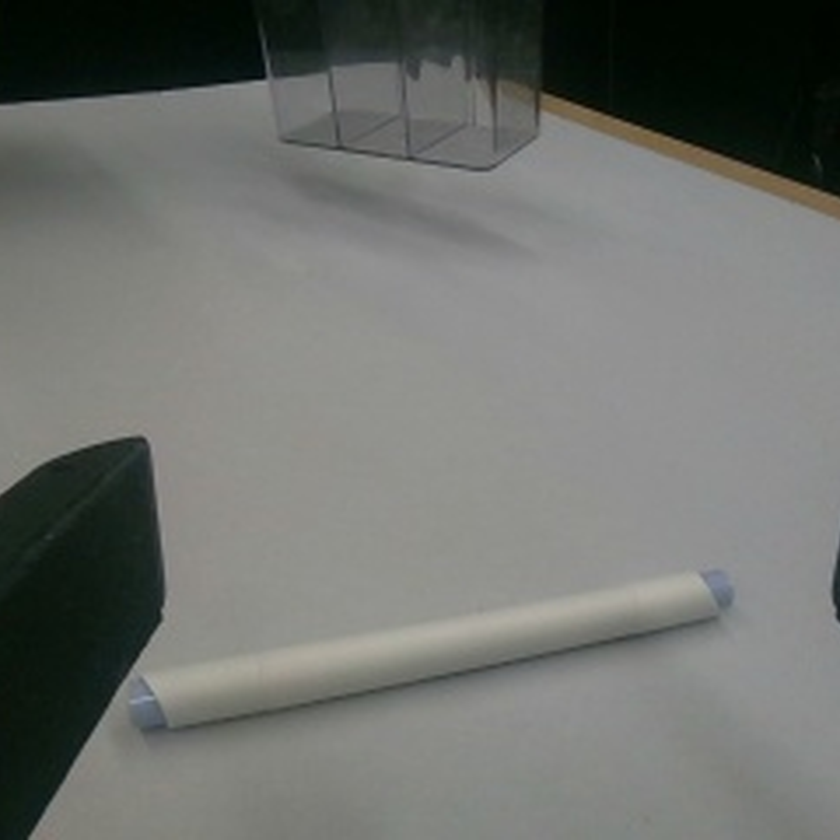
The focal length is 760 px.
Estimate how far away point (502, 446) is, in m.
0.254
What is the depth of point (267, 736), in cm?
16.8
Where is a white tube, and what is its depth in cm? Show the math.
Position in the image: (316, 673)
Endpoints: (129, 707), (734, 591)
Apparent size = √((734 - 129)² + (707 - 591)²) = 616 px
Physical size ≈ 14.9 cm
Depth = focal length × physical size / apparent size = 760 × 14.9 / 616 = 18.4 cm
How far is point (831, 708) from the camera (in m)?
0.179
